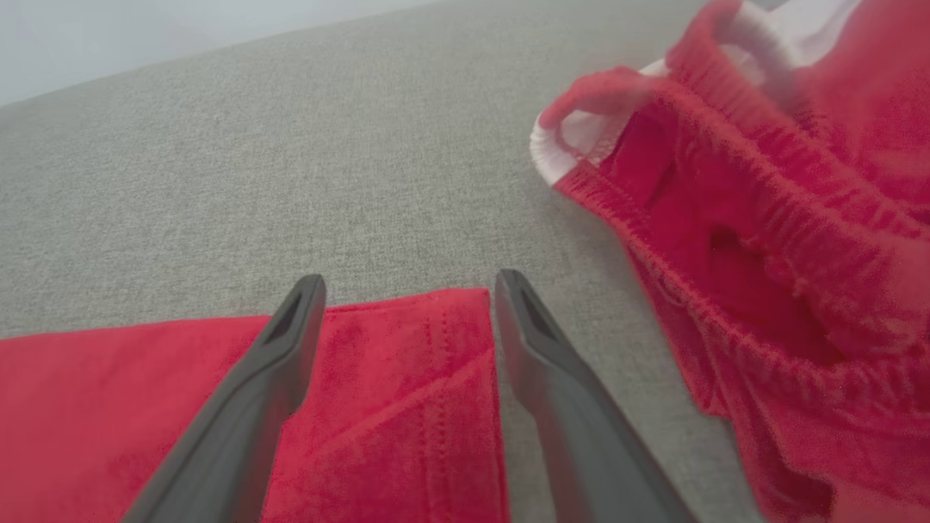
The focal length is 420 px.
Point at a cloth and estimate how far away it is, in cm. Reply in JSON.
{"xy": [767, 183], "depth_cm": 7.9}
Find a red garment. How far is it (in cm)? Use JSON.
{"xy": [21, 429], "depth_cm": 13.5}
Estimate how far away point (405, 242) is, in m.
0.153
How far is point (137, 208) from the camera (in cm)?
20.7
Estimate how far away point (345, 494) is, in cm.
10.4
